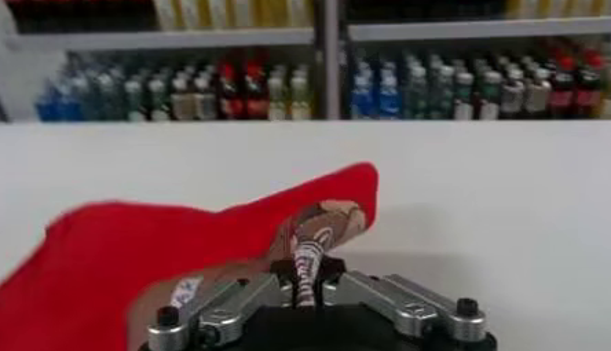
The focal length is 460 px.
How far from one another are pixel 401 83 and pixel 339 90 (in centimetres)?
22.9

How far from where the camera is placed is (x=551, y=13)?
4.009 ft

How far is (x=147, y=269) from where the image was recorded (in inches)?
12.99

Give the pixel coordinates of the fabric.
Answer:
[311, 253]

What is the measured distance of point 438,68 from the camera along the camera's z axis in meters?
1.347

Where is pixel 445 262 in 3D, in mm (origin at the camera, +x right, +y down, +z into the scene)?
(99, 62, 319)

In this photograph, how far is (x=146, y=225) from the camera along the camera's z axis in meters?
0.368

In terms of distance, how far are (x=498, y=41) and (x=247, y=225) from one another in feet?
4.627

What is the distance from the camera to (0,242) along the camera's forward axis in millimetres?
366

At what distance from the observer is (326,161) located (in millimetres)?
453

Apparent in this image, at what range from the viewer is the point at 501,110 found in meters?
1.339

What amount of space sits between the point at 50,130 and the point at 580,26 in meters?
1.276

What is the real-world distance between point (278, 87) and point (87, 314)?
3.704 ft

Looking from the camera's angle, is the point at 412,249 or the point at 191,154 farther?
the point at 191,154

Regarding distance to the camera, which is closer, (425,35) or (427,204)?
(427,204)

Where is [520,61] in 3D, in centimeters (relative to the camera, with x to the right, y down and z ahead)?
(66.1, -34.9, 139.2)

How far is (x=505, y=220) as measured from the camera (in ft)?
1.169

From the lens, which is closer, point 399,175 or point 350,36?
point 399,175
